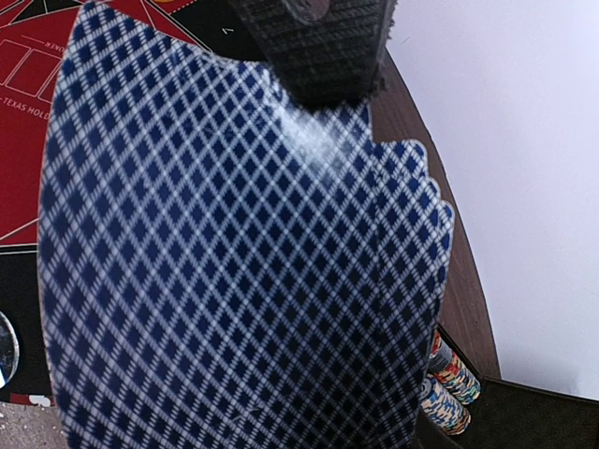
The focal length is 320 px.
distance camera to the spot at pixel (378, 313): 0.061 m
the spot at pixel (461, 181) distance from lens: 0.467 m
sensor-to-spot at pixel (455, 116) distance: 0.451 m
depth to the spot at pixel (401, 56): 0.494 m
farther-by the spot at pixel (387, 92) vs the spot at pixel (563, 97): 0.138 m
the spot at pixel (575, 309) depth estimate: 0.346 m
